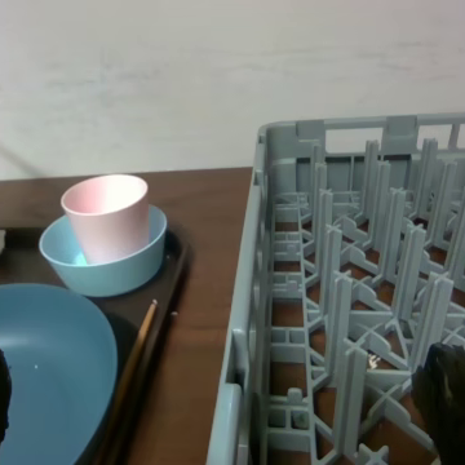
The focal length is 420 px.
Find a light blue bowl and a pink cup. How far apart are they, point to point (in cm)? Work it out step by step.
Light blue bowl: at (102, 279), depth ≈ 36.0 cm
Pink cup: at (123, 225), depth ≈ 35.0 cm
Gap in the image plane ≈ 5.0 cm
Depth gap = 36.0 - 35.0 = 1.0 cm
Total distance = √(gap in the image plane² + depth gap²) = √(5.0² + 1.0²) = 5.1 cm
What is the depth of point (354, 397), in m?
0.204
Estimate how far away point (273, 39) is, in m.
0.526
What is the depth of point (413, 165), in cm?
44.9
